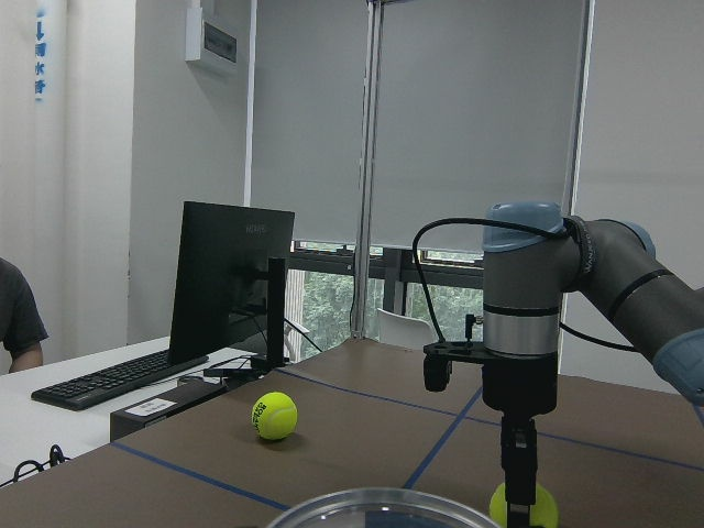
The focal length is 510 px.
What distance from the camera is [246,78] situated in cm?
289.0

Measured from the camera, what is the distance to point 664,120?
2.074 metres

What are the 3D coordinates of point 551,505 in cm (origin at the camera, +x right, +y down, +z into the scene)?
(20.5, 24.6, 52.3)

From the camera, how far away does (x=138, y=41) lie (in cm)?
221.2

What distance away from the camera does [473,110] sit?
8.083ft

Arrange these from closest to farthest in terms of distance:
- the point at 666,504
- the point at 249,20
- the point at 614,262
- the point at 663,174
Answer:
the point at 614,262, the point at 666,504, the point at 663,174, the point at 249,20

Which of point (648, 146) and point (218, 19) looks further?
point (218, 19)

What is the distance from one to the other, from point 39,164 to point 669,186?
2703 millimetres

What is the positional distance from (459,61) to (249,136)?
4.049 feet

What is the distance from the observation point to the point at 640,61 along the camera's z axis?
2.096 meters

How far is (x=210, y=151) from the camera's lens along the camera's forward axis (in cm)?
267.2

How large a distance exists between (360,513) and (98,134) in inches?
89.26

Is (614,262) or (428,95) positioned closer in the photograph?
(614,262)

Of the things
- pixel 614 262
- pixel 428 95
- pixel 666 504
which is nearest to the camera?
pixel 614 262

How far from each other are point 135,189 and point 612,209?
6.784 ft

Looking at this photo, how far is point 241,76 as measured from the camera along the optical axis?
112.13 inches

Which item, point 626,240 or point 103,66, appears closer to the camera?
point 626,240

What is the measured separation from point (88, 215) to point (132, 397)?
147.6 cm

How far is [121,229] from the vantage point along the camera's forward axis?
89.34 inches

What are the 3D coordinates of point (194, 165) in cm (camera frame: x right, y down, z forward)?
(-79.6, -50.8, 257.4)

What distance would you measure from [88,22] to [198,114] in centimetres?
60.1

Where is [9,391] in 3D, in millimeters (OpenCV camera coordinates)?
(-774, 282, 1148)

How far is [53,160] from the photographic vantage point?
90.23 inches
